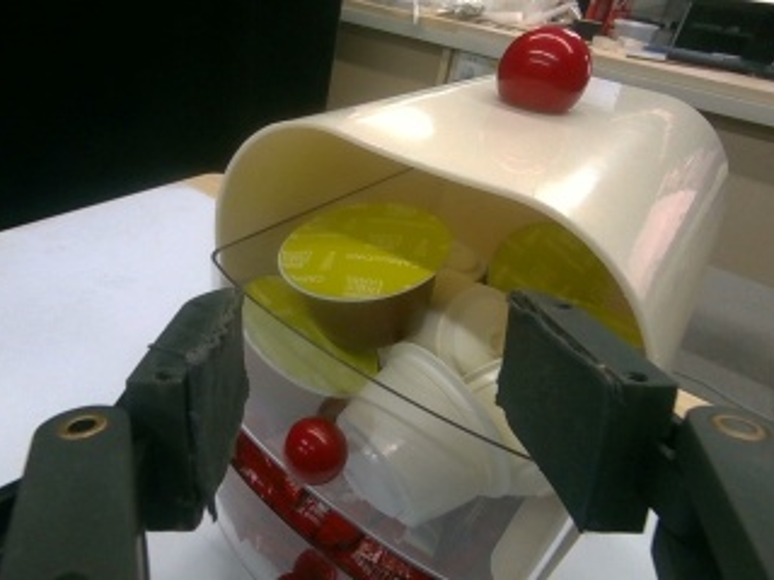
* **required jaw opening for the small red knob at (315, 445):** 0.016 m.
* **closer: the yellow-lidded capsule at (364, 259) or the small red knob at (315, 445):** The small red knob.
